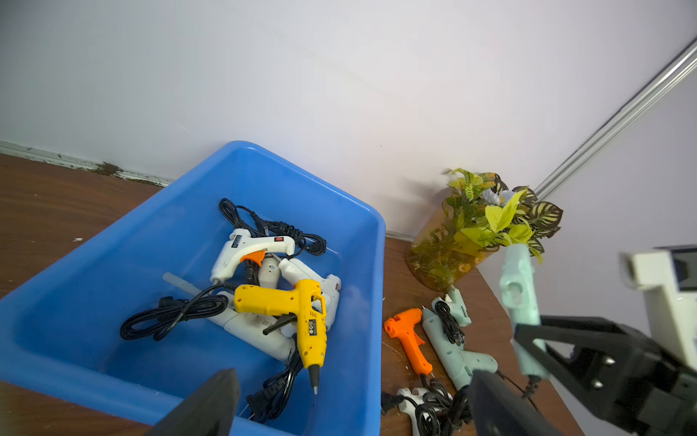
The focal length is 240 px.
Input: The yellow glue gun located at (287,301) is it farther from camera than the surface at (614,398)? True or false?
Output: true
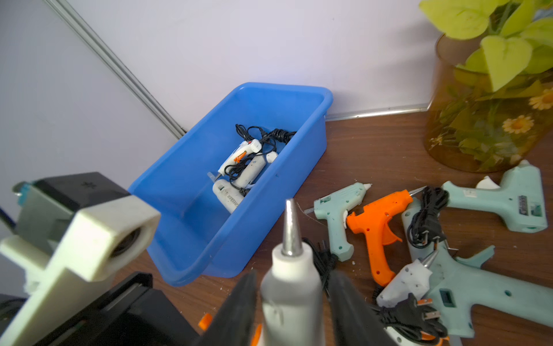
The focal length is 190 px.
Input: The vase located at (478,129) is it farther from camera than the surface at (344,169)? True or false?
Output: false
